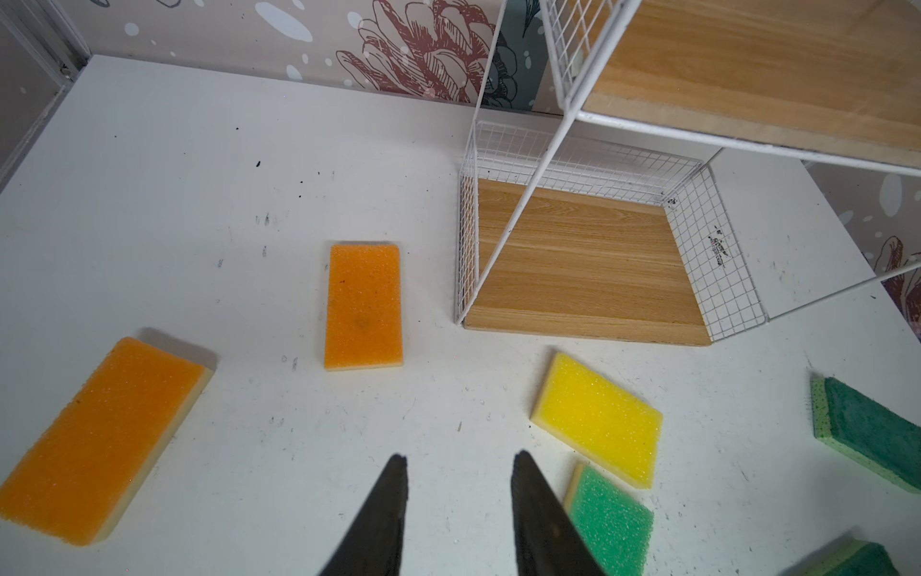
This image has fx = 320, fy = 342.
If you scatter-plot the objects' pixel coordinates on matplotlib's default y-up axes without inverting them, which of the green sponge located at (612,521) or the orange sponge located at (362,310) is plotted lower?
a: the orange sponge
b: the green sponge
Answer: a
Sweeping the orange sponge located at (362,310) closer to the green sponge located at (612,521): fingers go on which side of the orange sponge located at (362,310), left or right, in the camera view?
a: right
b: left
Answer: b
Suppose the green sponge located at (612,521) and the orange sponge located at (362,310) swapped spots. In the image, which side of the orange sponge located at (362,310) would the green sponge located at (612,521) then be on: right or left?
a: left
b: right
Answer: a
